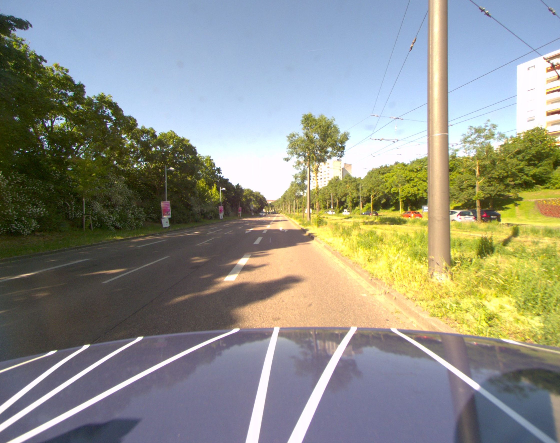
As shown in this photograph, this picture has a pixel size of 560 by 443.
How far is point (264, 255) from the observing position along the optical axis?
8.88 metres

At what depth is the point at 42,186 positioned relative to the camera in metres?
14.2

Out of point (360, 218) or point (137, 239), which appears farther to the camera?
point (360, 218)

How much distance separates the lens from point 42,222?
1361 centimetres

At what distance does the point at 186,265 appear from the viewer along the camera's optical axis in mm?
7586

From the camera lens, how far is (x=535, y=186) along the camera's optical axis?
114 feet

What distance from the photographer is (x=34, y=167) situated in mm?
15489

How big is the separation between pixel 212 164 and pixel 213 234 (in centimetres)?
3747

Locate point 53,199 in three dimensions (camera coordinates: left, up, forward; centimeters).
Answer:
(1477, 143, 1458)

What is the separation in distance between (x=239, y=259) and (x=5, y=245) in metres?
12.4

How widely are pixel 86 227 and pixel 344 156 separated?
1871cm

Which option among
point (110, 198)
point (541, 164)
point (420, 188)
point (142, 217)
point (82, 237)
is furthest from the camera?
point (420, 188)

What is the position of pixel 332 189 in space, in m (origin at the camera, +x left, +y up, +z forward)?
(-12.89, 7.96, 56.43)

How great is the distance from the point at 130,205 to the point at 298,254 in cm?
2148

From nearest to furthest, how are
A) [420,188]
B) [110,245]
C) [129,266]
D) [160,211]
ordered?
[129,266] → [110,245] → [160,211] → [420,188]

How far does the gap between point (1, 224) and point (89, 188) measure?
5109 mm

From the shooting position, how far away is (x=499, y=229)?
13406 mm

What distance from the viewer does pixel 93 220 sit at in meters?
16.5

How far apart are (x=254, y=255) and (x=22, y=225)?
13.1 meters

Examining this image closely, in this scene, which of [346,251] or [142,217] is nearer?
[346,251]

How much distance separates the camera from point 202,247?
439 inches

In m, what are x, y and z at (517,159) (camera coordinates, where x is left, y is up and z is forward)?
(-35.20, 9.27, 34.10)

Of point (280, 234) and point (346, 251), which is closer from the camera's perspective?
point (346, 251)
